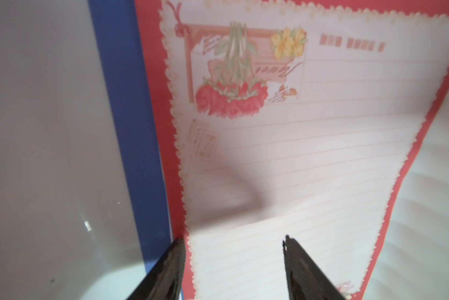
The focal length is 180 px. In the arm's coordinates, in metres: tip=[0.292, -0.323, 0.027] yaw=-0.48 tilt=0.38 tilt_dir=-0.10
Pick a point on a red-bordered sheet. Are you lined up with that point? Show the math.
Red-bordered sheet: at (300, 84)
Spot straight below the gripper: (226, 232)
Gap right in the picture ≈ 0.035 m
Gap up in the picture ≈ 0.077 m
Picture right, in the arm's axes = (cos(yaw), sin(yaw)) = (cos(-0.48), sin(-0.48)) = (0.887, -0.462)
Picture up, in the arm's axes = (-sin(yaw), cos(yaw)) = (0.462, 0.887)
Move = gap right × picture right + gap up × picture up = 0.035 × (0.887, -0.462) + 0.077 × (0.462, 0.887) = (0.067, 0.052) m
New position = tip + move = (0.292, -0.323) + (0.067, 0.052) = (0.359, -0.271) m
Length of the move = √(0.067² + 0.052²) = 0.085 m
Lined up (within 0.02 m)? 0.085 ≥ 0.02, so no
